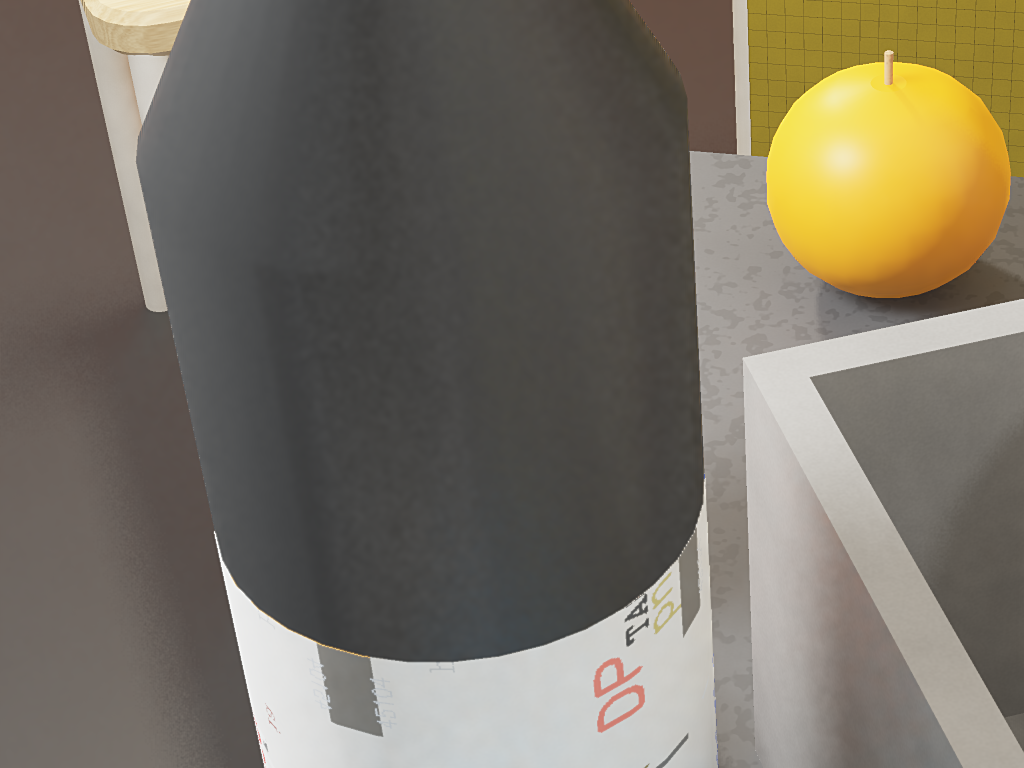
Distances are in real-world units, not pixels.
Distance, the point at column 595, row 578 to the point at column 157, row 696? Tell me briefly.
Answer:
Straight line: 1213 mm.
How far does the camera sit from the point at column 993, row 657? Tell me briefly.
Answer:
Approximately 557 mm.
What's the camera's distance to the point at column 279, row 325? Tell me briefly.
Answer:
348 mm.
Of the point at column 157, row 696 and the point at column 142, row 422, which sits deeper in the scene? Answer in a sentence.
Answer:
The point at column 142, row 422 is further away.
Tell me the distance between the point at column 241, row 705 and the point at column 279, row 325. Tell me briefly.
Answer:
Around 1223 mm, point to point.
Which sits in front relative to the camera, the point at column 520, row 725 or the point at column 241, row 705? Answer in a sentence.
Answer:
The point at column 520, row 725 is in front.
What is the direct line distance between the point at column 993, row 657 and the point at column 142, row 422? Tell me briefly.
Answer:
Estimated: 1304 mm.
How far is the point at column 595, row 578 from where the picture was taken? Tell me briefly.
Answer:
Somewhere near 382 mm.
